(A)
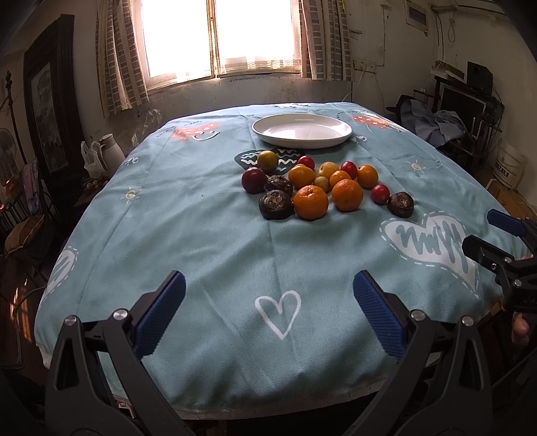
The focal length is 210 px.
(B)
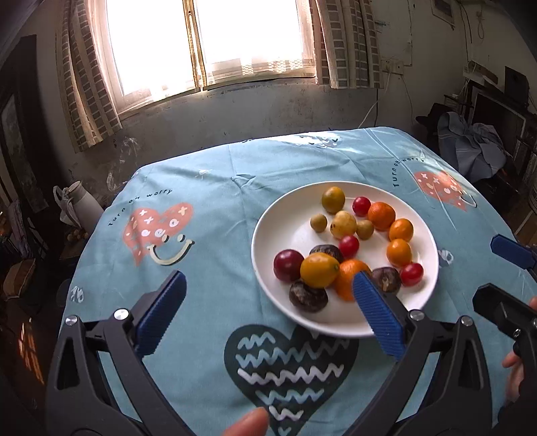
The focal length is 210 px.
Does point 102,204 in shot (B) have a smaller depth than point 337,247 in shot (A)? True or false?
false
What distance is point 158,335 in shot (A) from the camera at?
70 millimetres
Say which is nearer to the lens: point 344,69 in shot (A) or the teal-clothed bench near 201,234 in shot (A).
the teal-clothed bench near 201,234 in shot (A)
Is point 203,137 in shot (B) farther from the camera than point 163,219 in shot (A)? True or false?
true
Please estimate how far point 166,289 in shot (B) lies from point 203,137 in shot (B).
1019 millimetres
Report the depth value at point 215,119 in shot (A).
635 millimetres
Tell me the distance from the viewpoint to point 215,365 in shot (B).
171 millimetres
